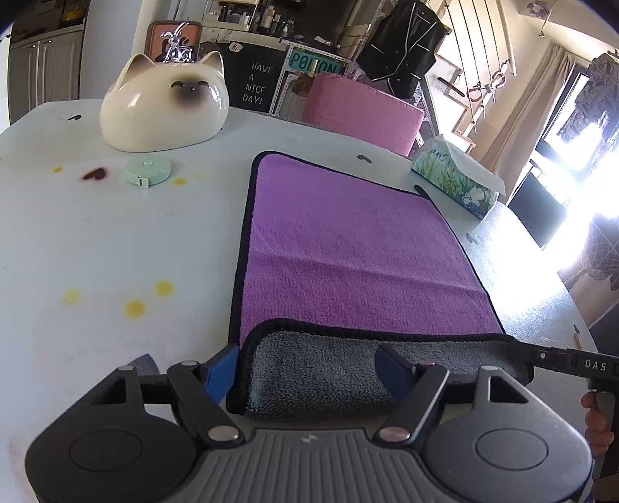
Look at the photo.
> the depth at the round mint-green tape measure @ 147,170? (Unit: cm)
About 23.8 centimeters from the camera.
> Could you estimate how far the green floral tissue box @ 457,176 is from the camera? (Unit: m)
Close to 0.445 meters.
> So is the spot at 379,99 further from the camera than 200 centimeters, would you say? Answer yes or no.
no
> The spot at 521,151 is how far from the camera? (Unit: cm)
Maybe 195.1 centimeters.
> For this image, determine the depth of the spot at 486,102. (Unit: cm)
The depth is 156.7 centimeters.
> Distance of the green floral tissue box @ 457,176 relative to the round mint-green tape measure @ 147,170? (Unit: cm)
Around 48.0 centimeters.
